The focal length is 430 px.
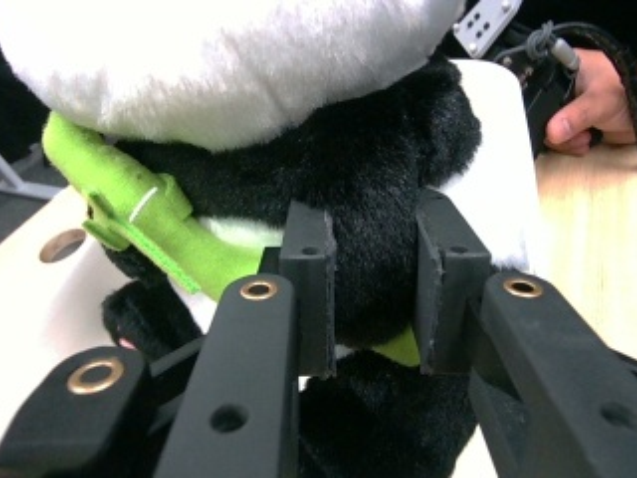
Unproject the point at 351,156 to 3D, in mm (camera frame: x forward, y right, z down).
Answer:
(98, 8, -19)

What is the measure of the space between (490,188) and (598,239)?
0.788ft

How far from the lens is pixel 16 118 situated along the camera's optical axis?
6.981 feet

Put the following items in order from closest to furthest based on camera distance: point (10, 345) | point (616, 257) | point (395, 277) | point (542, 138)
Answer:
point (395, 277) < point (616, 257) < point (542, 138) < point (10, 345)

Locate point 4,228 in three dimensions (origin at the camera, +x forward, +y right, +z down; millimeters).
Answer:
(1755, -1227, -43)

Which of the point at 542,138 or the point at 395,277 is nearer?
the point at 395,277

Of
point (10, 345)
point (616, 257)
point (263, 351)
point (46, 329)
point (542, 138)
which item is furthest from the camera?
point (10, 345)

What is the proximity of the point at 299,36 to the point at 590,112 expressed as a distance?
0.968ft

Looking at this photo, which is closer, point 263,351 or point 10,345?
point 263,351

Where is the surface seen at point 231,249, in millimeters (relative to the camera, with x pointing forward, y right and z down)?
(107, -21, 3)

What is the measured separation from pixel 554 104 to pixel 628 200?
96mm

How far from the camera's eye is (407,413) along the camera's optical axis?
0.123 meters

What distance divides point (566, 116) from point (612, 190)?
77 mm

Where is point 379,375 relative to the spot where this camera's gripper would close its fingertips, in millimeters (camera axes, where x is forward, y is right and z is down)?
(7, 5, 41)

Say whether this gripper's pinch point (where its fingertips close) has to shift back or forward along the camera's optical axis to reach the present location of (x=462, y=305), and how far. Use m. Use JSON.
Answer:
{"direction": "back", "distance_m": 0.025}

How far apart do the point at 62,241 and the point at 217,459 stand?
0.501 m

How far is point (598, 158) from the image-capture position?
14.05 inches

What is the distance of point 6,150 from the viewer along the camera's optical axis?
2117 millimetres

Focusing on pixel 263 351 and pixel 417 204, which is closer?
pixel 263 351

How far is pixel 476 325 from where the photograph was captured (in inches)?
3.06

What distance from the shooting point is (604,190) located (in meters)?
0.331

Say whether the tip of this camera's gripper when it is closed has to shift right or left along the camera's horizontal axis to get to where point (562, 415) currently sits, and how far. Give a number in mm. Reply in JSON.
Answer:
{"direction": "right", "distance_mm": 18}

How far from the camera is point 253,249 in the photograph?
0.107m

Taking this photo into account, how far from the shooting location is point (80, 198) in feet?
1.719

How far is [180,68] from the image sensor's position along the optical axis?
3.80 inches

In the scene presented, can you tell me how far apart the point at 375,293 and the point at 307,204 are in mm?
25

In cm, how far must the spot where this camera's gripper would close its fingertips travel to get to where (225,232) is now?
3.4
